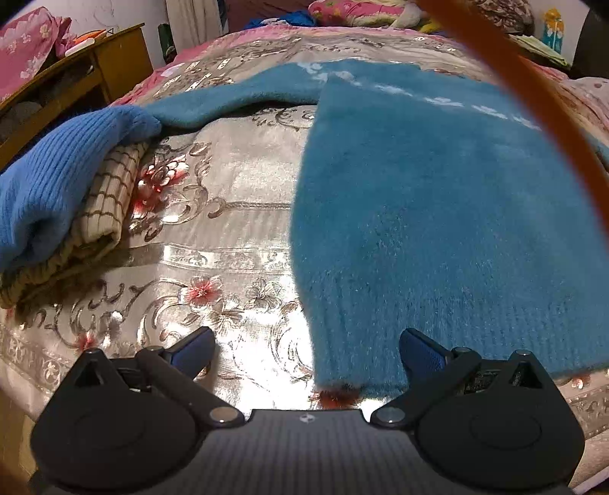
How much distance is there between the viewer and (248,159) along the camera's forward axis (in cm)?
25.4

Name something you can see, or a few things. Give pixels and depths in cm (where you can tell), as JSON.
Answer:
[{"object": "wooden desk", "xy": [106, 60], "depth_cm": 74.8}, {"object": "blue knit", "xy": [64, 163]}, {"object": "orange cable", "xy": [550, 99]}]

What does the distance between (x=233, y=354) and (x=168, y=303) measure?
0.059 m

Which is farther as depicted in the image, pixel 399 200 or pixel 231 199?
pixel 231 199

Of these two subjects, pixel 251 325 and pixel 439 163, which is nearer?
pixel 251 325

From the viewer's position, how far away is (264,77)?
1.137 ft

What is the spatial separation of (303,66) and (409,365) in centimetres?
44.6

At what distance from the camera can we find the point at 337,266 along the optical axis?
0.164 metres

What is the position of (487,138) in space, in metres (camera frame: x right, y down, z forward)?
(0.199, -0.139, 0.243)

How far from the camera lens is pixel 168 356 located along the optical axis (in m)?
0.094

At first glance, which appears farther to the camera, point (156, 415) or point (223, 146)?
point (223, 146)

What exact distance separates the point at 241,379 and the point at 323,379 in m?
0.046

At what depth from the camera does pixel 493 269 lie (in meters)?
0.167

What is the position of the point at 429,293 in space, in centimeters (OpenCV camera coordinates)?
(7.3, 1.7, 15.7)

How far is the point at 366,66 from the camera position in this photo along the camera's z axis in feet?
1.215

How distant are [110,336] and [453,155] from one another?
318 millimetres

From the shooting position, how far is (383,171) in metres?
0.207

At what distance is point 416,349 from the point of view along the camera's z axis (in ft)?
0.385
